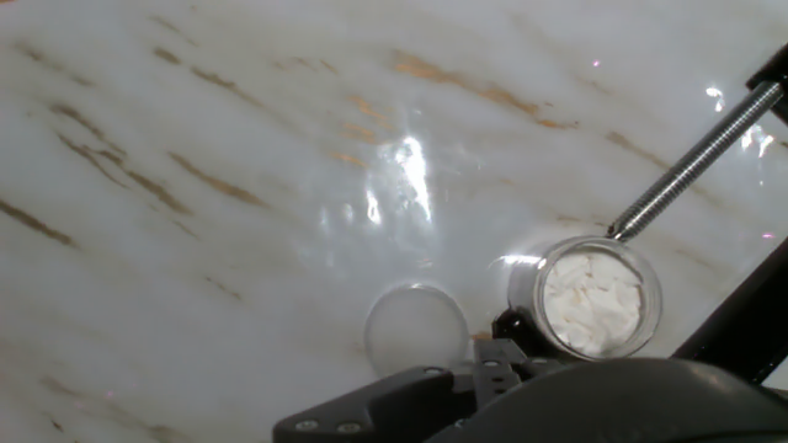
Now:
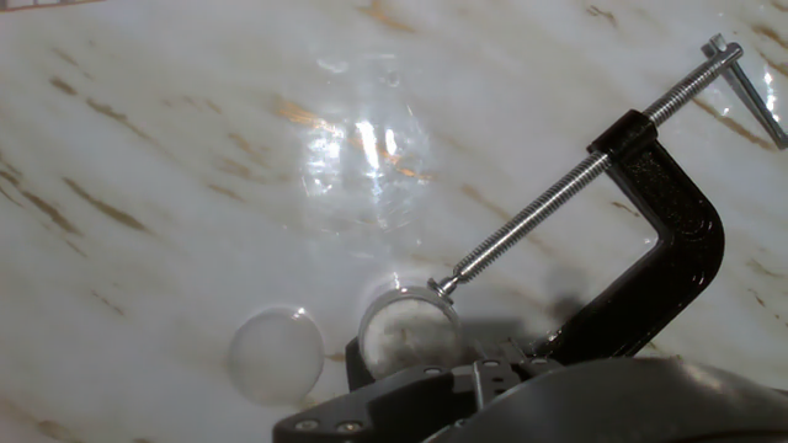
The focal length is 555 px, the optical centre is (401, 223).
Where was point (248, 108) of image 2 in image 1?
[365, 66]
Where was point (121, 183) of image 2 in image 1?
[233, 156]
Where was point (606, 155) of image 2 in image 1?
[776, 85]
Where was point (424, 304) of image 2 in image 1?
[596, 257]
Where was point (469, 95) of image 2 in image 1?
[608, 34]
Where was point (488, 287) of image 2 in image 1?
[649, 246]
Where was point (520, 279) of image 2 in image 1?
[685, 236]
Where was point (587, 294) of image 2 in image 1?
[764, 248]
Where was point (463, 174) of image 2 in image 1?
[609, 120]
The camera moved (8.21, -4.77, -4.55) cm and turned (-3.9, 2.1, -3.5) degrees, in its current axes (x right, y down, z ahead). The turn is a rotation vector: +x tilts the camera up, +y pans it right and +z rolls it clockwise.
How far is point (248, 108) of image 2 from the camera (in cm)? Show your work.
Same point in image 1: (365, 66)
Lens distortion: small
Without the rotation = (365, 66) rotated by (3.9, -2.1, 3.5) degrees = (355, 21)
Shift in x = 355 - 248 = 107 px
Pixels from centre = 355 - 401 = -46 px
Depth = (focal length * move right - pixels from centre * move ahead) / shift = (555 * 8.21 - (-46) * (-4.55)) / 107 = (4556.55 - 209.3) / 107 = 4347.25 / 107 = 40.6 cm
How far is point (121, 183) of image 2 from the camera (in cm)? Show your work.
Same point in image 1: (233, 156)
Lens distortion: small
Without the rotation = (233, 156) rotated by (3.9, -2.1, 3.5) degrees = (214, 105)
Shift in x = 214 - 121 = 93 px
Pixels from centre = 214 - 401 = -187 px
Depth = (focal length * move right - pixels from centre * move ahead) / shift = (555 * 8.21 - (-187) * (-4.55)) / 93 = (4556.55 - 850.85) / 93 = 3705.7 / 93 = 39.8 cm
